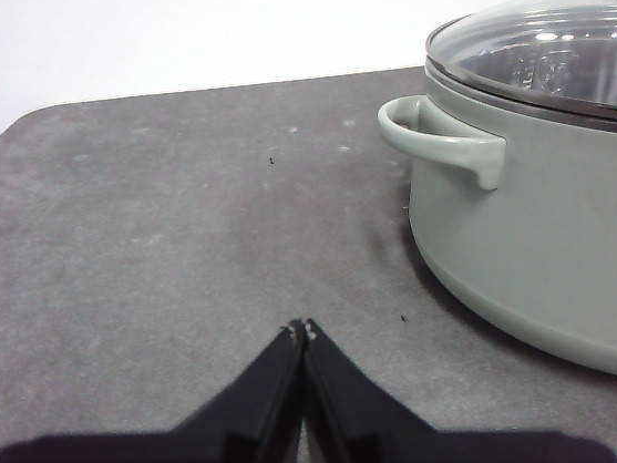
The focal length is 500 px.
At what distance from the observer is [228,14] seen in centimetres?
71.3

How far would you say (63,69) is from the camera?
0.723m

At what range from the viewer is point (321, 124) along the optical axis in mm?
592

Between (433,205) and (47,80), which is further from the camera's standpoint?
(47,80)

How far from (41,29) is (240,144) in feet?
1.212

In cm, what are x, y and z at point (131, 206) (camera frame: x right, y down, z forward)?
(-16.1, -2.3, 45.6)

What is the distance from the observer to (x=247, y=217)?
16.67 inches

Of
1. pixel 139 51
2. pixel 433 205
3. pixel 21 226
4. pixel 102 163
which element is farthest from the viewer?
pixel 139 51

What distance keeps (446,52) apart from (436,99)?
0.145 feet

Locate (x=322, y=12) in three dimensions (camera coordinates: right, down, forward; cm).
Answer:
(2.1, -31.4, 72.6)

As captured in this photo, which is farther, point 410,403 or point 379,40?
point 379,40

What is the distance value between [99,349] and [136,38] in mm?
550

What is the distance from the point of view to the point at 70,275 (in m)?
0.371

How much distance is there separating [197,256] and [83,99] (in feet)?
1.626

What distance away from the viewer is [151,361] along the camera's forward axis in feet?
0.956

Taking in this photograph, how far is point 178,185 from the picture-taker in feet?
1.588

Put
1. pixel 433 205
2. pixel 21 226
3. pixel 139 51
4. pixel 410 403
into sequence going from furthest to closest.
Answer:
pixel 139 51, pixel 21 226, pixel 433 205, pixel 410 403

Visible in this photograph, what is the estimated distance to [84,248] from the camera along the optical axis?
15.74 inches

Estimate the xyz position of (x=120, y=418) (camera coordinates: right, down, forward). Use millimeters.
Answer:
(-97, 97, 260)

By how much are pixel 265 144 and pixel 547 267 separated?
37.8 centimetres

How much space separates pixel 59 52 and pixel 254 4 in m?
0.283

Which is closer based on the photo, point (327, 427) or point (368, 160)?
point (327, 427)

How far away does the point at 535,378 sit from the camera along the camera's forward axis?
0.856 ft
